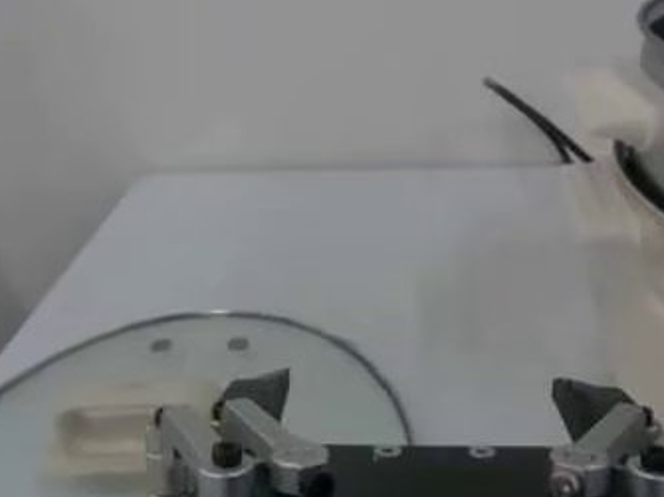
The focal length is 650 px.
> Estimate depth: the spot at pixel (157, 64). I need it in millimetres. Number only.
651
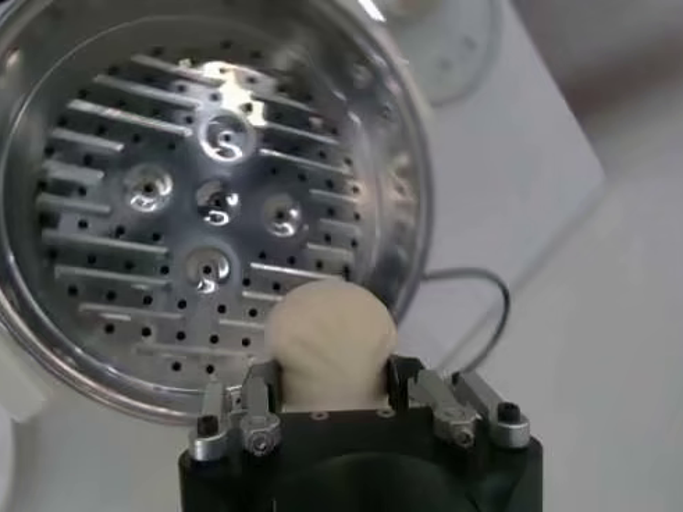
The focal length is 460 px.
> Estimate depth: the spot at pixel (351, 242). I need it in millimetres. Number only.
388
